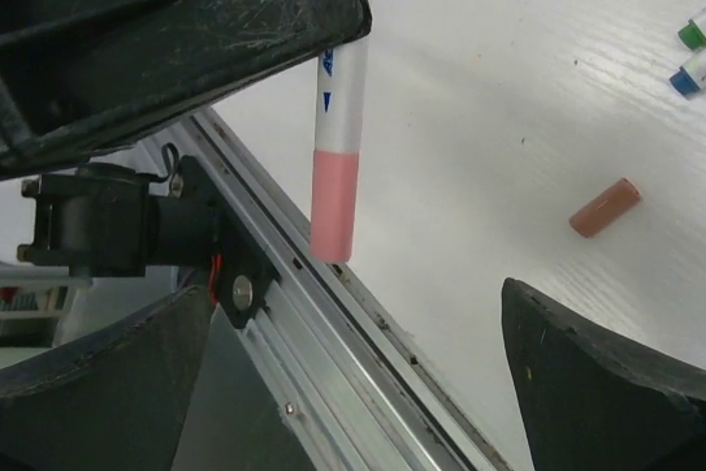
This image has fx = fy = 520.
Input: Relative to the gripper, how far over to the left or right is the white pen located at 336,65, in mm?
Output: left 4
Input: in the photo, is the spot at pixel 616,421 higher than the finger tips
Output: no
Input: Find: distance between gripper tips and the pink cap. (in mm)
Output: 37
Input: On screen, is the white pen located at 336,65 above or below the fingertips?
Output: above
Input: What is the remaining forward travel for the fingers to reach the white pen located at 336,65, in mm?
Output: 34
